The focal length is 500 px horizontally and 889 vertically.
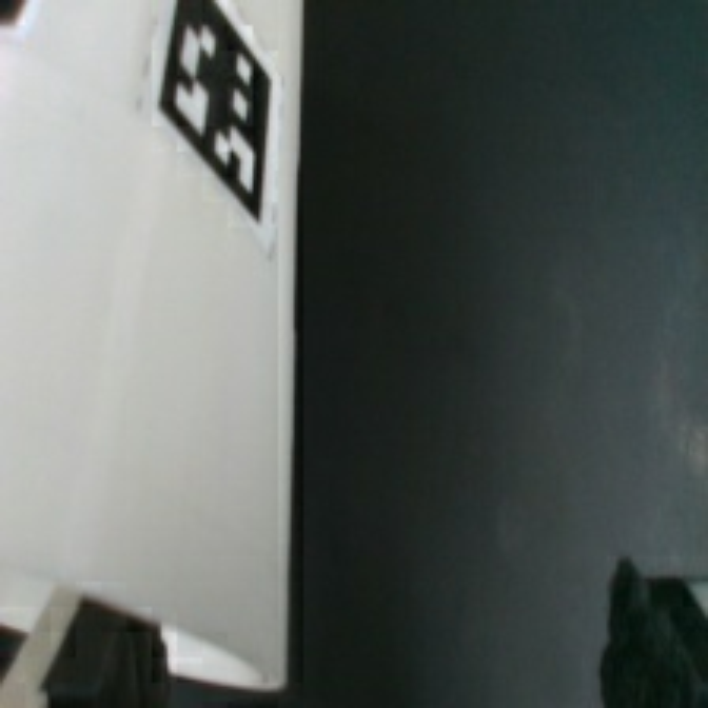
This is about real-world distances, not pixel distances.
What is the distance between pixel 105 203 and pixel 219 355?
19mm

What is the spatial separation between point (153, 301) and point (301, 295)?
8.0 centimetres

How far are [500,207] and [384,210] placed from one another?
3.6cm

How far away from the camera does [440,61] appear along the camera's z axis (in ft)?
0.524

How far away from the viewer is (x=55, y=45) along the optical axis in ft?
0.220

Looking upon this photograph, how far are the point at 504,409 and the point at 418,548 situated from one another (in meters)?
0.033

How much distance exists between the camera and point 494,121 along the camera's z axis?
15.7 centimetres

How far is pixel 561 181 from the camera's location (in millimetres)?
154

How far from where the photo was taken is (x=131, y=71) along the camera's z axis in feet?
0.236

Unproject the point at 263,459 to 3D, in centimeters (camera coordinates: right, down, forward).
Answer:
(-1.5, 1.0, 7.8)

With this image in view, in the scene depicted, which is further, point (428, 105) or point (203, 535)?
point (428, 105)

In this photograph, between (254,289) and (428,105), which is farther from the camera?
(428,105)

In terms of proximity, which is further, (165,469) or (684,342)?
(684,342)

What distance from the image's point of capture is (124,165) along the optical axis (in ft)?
0.224

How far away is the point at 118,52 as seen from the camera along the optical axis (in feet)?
0.235

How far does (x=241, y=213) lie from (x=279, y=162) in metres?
0.014

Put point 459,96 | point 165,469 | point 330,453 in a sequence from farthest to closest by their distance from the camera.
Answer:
point 459,96
point 330,453
point 165,469

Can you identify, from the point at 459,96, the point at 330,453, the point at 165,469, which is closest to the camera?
the point at 165,469

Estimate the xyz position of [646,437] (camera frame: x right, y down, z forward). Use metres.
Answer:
(0.081, 0.014, 0.142)

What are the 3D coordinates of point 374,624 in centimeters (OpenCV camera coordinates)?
(0.4, 4.0, 13.0)

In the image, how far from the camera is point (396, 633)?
0.426ft

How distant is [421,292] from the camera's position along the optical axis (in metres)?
0.146
